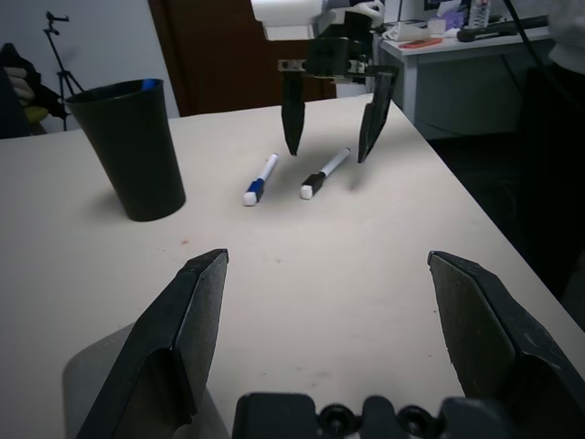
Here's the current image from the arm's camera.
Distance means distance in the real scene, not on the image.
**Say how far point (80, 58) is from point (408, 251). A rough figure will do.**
2323 millimeters

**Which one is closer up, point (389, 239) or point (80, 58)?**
Point (389, 239)

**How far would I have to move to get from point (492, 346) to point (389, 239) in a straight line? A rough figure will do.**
192 millimeters

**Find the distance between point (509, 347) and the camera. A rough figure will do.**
75 millimeters

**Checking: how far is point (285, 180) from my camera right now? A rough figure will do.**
381 millimeters

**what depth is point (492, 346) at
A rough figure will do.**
82 millimeters

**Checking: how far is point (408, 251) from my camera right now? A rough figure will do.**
257 millimeters

